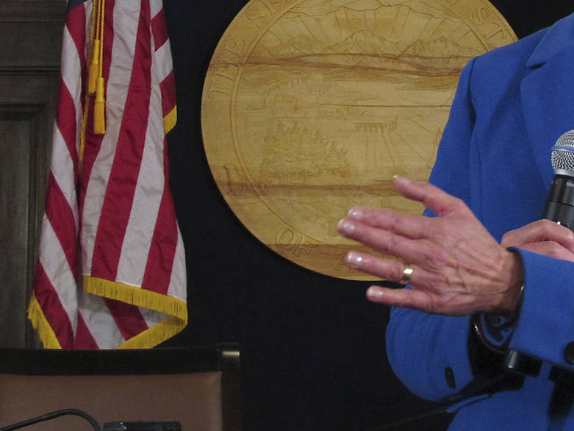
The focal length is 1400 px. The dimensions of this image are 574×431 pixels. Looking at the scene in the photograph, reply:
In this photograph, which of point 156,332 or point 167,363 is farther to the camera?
point 156,332

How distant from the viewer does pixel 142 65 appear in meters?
4.56

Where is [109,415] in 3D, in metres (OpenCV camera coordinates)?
(-0.36, 0.41, 3.00)

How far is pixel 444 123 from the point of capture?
4827 mm

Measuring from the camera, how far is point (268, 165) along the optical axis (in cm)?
474

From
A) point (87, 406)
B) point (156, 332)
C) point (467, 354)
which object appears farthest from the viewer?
point (156, 332)

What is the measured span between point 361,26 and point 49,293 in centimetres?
137

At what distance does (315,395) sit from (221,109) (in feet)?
3.29

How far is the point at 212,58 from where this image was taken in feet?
15.7

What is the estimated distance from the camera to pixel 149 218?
451cm

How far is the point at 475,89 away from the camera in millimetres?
1436

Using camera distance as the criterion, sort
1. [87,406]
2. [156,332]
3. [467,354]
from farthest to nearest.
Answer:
[156,332]
[87,406]
[467,354]

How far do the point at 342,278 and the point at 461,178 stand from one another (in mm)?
3273

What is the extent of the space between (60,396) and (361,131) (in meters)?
1.99

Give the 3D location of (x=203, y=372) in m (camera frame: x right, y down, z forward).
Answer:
(-0.17, 0.33, 3.02)

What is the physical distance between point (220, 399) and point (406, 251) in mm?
1973

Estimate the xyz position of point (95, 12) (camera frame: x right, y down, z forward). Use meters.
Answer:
(-0.60, -0.64, 4.47)

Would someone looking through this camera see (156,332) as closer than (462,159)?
No

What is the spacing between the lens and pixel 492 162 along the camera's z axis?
1.36 meters

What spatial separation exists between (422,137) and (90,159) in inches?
43.5

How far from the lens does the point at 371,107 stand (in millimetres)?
4771

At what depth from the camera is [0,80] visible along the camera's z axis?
4834 mm

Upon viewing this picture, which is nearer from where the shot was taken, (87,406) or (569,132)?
(569,132)
